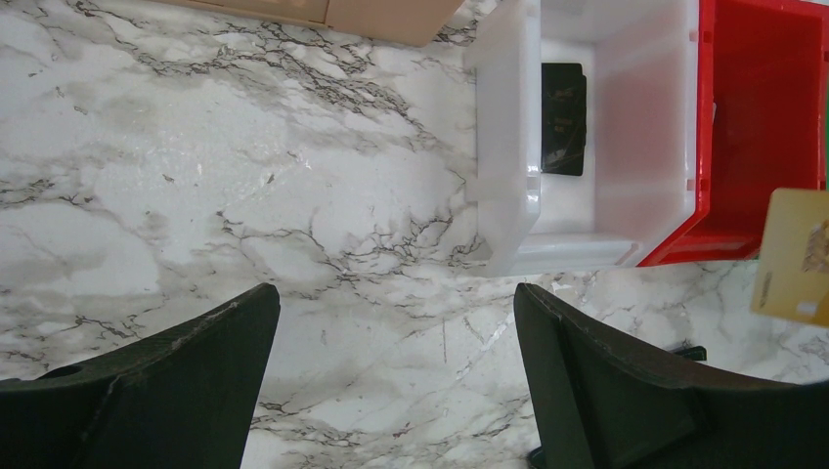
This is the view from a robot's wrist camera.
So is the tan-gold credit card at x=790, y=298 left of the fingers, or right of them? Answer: For the tan-gold credit card at x=790, y=298, it's right.
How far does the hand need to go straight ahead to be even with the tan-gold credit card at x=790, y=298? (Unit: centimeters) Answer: Looks like 5.6 cm.
